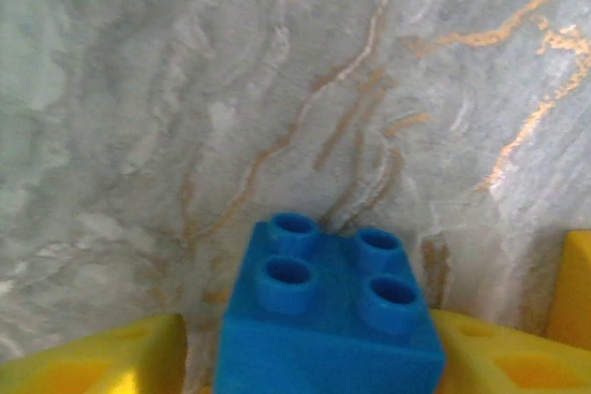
(1) What is the lateral distance, with direction, from the gripper tips to the blue lego seen at (329, 345)? Measure in cm.
Solution: right: 0.4 cm
(2) For this image, determine the depth of the blue lego seen at (329, 345). Measure in cm.
Solution: 5.8 cm
